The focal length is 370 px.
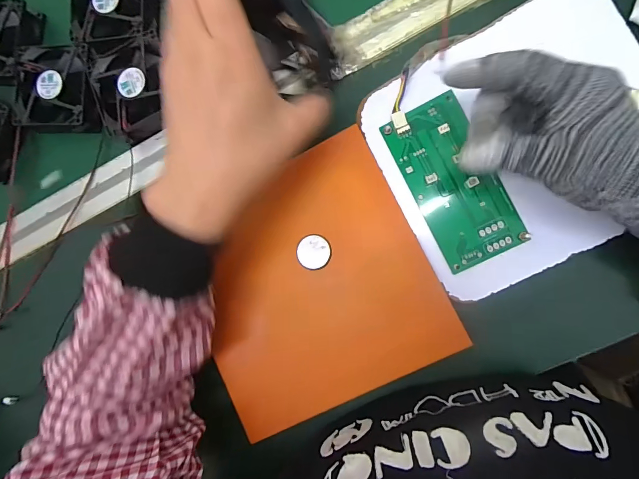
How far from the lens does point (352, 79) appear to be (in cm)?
32.8

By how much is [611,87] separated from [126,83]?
38.0 cm

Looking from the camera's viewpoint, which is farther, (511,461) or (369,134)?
(369,134)

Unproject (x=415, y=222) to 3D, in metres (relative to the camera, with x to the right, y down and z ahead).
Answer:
(0.080, -0.014, 0.296)

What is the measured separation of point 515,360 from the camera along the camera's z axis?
0.977ft

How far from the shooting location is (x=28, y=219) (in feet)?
1.287

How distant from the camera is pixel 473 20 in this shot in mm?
310

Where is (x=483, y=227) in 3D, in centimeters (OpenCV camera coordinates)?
(13.1, -1.0, 28.5)

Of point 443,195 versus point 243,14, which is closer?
point 243,14

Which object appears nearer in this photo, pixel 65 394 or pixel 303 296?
pixel 65 394

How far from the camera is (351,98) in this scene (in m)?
0.328

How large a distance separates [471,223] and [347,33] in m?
0.201

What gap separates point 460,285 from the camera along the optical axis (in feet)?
0.949

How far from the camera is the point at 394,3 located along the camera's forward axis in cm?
32.3

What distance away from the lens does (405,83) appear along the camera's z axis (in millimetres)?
296

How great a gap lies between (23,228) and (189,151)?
0.971 feet

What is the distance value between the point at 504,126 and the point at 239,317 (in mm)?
251

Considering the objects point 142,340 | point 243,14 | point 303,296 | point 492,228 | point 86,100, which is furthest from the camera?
point 86,100

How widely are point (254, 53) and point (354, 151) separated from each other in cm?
12.3

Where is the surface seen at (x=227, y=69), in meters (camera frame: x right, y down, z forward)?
(-0.049, -0.092, 0.200)

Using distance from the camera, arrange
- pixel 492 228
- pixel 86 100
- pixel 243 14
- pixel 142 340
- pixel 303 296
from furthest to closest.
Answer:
pixel 86 100 → pixel 303 296 → pixel 492 228 → pixel 142 340 → pixel 243 14

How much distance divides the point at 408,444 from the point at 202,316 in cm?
16.7

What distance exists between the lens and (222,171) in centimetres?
21.6
